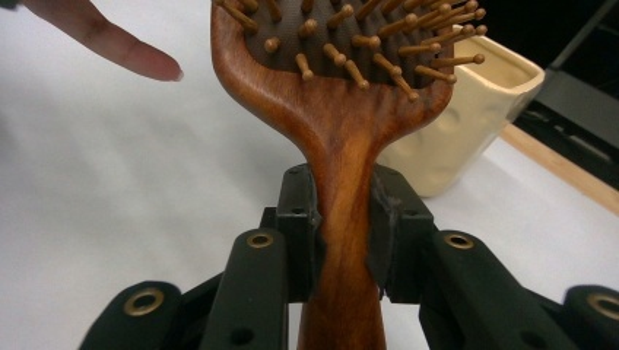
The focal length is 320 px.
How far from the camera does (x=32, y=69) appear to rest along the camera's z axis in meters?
0.264

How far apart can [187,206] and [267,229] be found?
157mm

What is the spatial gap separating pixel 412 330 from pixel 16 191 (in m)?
0.253

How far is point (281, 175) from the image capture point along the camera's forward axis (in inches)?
9.77

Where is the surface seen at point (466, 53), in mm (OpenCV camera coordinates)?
(129, -100, 259)

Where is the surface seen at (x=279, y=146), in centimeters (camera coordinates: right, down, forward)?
(-2.5, -2.4, 27.1)

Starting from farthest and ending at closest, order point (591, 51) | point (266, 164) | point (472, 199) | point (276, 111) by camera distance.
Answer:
point (591, 51) → point (472, 199) → point (266, 164) → point (276, 111)

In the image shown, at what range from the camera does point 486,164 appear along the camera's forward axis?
1.075 feet

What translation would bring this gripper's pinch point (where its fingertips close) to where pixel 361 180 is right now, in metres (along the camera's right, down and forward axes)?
(0.005, -0.005, -0.027)

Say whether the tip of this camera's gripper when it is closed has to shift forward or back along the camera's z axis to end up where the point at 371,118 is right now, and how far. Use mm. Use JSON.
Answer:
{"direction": "back", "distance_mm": 26}

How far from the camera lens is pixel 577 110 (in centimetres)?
134.4

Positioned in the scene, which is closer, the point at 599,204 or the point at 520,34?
the point at 599,204

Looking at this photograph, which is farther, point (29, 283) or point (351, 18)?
point (29, 283)

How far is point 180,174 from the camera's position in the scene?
0.227 meters

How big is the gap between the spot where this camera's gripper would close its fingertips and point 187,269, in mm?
117

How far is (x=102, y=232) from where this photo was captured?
186 mm

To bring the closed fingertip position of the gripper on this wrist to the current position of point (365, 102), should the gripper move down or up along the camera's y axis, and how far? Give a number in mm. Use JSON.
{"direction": "up", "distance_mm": 26}

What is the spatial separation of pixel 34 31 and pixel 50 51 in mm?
38

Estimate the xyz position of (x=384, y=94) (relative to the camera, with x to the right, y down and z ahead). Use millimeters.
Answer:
(21, -22, 88)

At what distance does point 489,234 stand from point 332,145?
0.764ft

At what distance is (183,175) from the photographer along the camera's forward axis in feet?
0.744

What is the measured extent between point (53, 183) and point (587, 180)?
53.9 centimetres

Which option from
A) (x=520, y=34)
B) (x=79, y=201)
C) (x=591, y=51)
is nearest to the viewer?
(x=79, y=201)

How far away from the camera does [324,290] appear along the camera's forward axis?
8.2cm

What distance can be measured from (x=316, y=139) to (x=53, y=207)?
0.189 m

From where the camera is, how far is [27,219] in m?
0.181

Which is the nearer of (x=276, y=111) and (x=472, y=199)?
(x=276, y=111)
